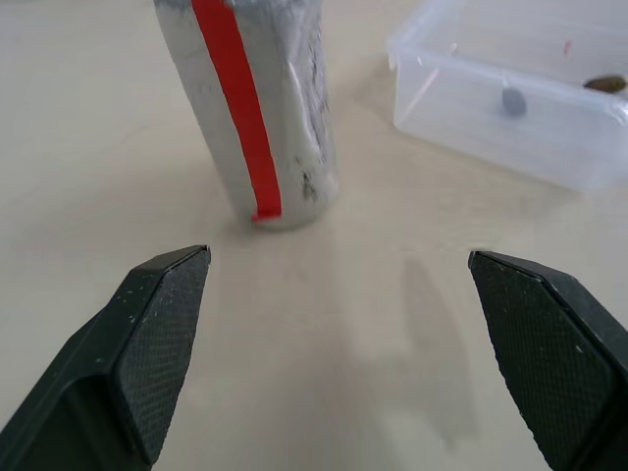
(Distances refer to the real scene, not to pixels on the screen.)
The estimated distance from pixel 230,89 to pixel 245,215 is 63 mm.
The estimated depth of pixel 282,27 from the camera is 112 mm.
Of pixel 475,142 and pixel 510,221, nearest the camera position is pixel 510,221.
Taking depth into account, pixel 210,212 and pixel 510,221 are 133 mm apart.
